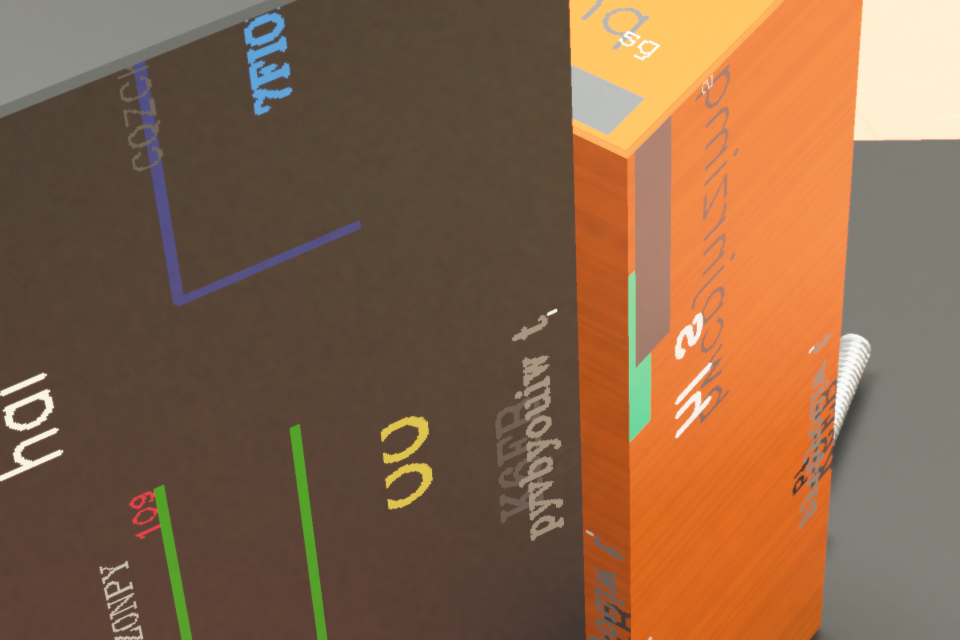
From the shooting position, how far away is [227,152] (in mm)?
318

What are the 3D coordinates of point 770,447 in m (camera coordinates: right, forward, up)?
(0.055, 0.569, -0.024)

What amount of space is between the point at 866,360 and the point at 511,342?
1.086 ft

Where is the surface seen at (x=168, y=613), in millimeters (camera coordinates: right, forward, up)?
(-38, 363, -35)

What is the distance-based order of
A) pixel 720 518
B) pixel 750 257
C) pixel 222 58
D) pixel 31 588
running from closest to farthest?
pixel 222 58 → pixel 31 588 → pixel 750 257 → pixel 720 518

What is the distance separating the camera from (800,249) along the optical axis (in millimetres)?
538

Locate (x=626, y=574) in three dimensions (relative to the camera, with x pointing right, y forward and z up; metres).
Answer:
(0.026, 0.538, -0.046)

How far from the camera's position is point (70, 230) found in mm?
313

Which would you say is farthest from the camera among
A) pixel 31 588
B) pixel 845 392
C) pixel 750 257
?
pixel 845 392

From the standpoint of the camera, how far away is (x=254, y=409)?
347mm

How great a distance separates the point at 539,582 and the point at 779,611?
0.22 m

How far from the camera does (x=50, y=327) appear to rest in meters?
0.32

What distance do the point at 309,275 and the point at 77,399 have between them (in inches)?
1.16

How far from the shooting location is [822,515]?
611 millimetres

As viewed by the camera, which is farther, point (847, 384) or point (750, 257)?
point (847, 384)

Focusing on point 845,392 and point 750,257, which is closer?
point 750,257

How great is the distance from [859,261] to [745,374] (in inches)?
7.10

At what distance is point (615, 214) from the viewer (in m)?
0.47

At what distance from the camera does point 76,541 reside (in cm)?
34.6

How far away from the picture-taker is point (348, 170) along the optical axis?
0.33 metres

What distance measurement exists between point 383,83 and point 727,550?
0.27m

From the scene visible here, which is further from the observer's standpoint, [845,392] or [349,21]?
[845,392]

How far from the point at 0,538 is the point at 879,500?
35.6 cm
